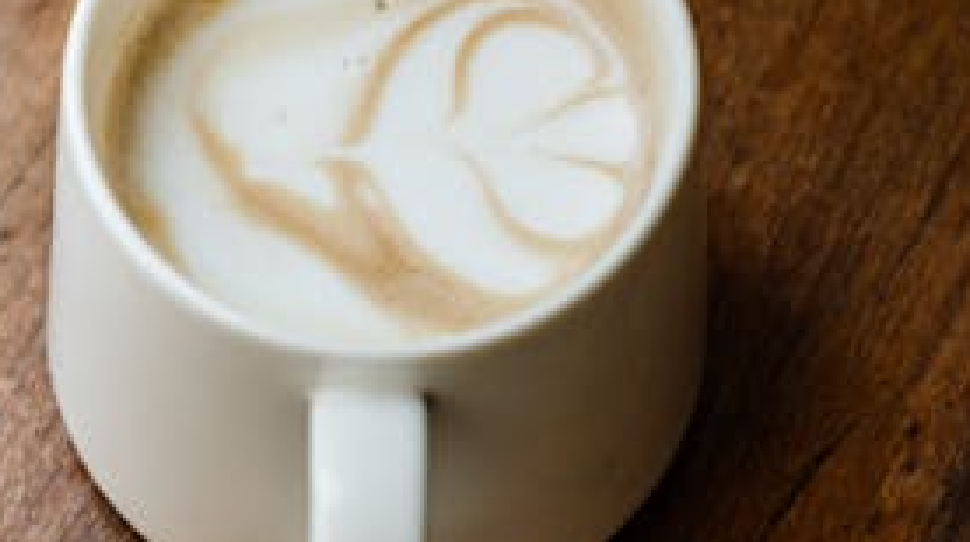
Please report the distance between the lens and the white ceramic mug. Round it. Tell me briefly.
The white ceramic mug sits about 61cm away.
